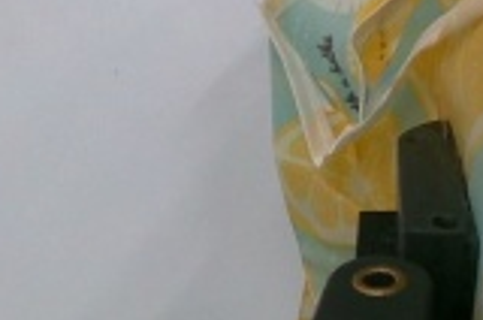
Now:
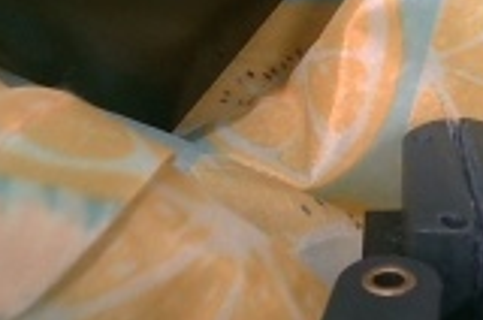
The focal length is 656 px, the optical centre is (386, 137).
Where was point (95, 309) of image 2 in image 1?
out of view
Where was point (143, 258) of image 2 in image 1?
out of view
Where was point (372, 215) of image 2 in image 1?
on the gripper
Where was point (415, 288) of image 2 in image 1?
on the gripper
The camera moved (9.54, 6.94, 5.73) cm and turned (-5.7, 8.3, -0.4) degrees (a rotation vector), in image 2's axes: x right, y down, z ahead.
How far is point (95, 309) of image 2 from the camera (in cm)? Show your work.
Match in image 1: out of view, so can't triangulate
Estimated depth ~ 8.3 cm
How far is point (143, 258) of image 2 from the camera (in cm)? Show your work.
Match in image 1: out of view, so can't triangulate
Estimated depth ~ 8.5 cm
